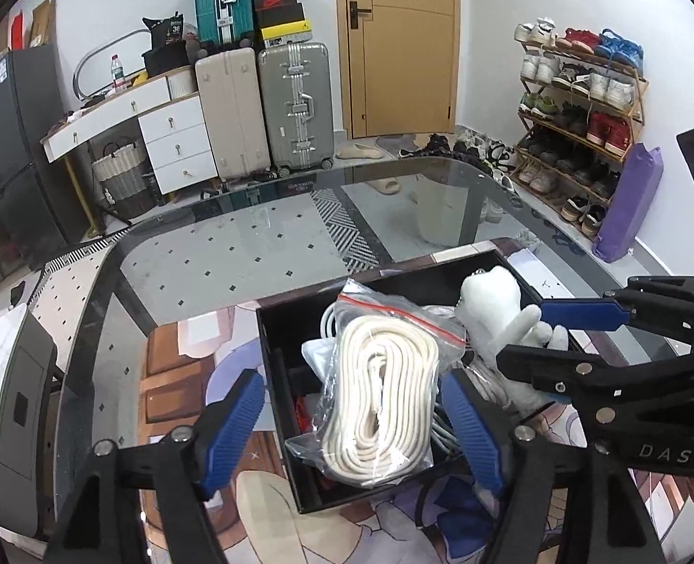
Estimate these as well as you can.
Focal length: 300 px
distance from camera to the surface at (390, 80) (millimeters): 1734
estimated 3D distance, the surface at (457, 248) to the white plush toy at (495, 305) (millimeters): 182
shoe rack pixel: (579, 116)
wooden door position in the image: (398, 53)
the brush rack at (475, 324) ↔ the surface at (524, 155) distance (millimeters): no brush rack in this image
